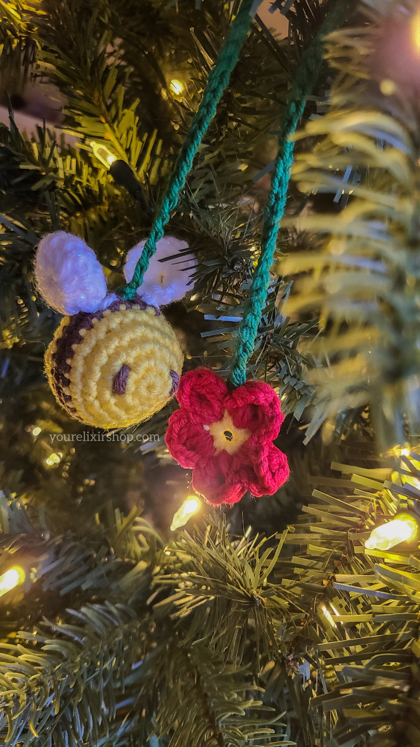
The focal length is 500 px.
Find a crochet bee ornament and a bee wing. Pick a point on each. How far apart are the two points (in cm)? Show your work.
Crochet bee ornament: at (108, 335), depth ≈ 17.9 cm
Bee wing: at (69, 273), depth ≈ 17.5 cm
Offset in the image plane ≈ 2.5 cm
Depth offset = 17.9 − 17.5 = 0.4 cm
Straight-line distance = √(offset in the image plane² + depth offset²) = √(2.5² + 0.4²) = 2.5 cm
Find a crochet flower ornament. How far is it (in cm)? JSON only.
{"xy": [228, 437], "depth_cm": 17.9}
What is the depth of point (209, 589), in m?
0.22
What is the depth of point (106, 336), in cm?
17.9
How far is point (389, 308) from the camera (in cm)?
10.4
